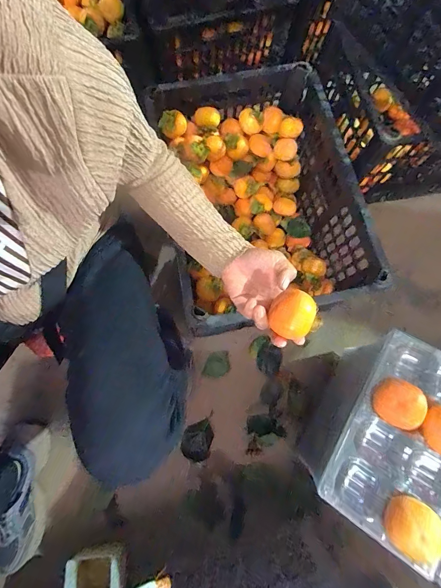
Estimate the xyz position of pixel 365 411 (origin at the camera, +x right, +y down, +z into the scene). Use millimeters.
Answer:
(206, 164, 481)

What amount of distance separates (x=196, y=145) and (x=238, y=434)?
24.94 inches

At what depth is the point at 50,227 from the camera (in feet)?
0.90

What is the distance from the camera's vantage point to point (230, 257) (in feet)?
1.42

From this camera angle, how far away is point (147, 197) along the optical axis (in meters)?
0.42

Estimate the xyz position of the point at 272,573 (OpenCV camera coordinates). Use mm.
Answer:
(85, 467, 595)

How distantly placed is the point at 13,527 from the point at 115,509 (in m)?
0.19

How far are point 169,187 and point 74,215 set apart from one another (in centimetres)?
16.4

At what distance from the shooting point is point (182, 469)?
0.78 meters

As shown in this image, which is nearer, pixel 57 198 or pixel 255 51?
pixel 57 198

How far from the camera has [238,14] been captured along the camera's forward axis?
64.7 centimetres

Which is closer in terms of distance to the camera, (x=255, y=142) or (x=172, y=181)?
(x=172, y=181)

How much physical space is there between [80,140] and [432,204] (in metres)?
0.99

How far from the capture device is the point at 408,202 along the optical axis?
890mm

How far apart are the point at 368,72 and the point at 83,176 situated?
704 mm

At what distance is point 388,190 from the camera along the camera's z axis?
33.11 inches

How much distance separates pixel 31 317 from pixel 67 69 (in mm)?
345

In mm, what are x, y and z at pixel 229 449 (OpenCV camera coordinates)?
(17, 330, 724)

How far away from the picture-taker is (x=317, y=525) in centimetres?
70.9

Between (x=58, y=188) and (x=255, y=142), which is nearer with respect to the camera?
(x=58, y=188)

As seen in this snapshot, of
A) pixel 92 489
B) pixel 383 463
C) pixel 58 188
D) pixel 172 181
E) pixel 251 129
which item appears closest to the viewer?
pixel 58 188

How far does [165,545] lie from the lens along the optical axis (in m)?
0.67

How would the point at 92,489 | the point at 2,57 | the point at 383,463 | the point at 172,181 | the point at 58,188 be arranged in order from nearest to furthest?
the point at 2,57 < the point at 58,188 < the point at 172,181 < the point at 383,463 < the point at 92,489
